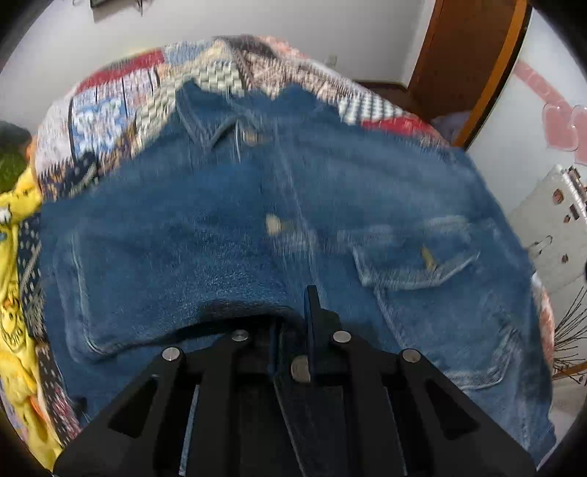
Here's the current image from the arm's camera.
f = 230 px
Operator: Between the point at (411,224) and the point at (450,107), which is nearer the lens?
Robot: the point at (411,224)
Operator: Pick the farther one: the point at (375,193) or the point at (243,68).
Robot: the point at (243,68)
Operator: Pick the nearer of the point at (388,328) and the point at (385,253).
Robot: the point at (388,328)
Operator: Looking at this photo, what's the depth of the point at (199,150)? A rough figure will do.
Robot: 8 inches
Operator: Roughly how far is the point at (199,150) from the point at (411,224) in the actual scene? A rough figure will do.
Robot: 8 inches
